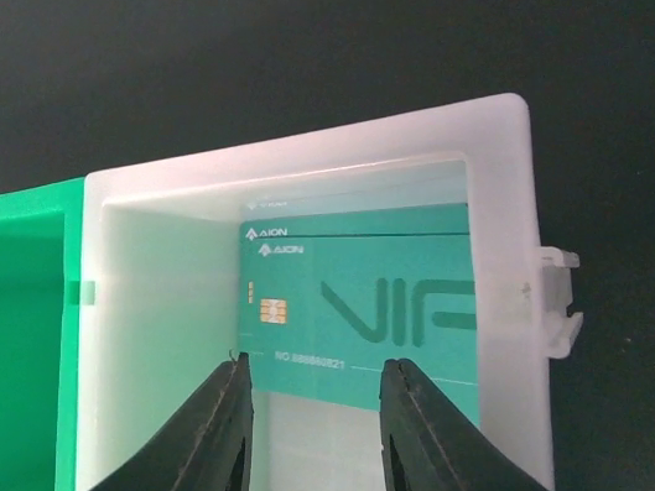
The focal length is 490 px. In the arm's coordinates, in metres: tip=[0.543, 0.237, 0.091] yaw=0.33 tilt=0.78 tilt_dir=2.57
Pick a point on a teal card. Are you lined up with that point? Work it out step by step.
Teal card: pixel (347, 293)
Going straight down, the gripper lands at: (417, 348)
Gap right in the image ≈ -0.022 m
Gap up in the image ≈ 0.015 m
Image right, in the arm's axes = (cos(yaw), sin(yaw)) = (cos(0.33), sin(0.33)) = (0.946, 0.324)
Image up, in the arm's axes = (-sin(yaw), cos(yaw)) = (-0.324, 0.946)
Move = gap right × image right + gap up × image up = -0.022 × (0.946, 0.324) + 0.015 × (-0.324, 0.946) = (-0.026, 0.007) m
Target = tip + move = (0.543, 0.237) + (-0.026, 0.007) = (0.517, 0.244) m
Length of the move = √((-0.026)² + 0.007²) = 0.027 m
Lined up (within 0.02 m)? 0.027 ≥ 0.02, so no
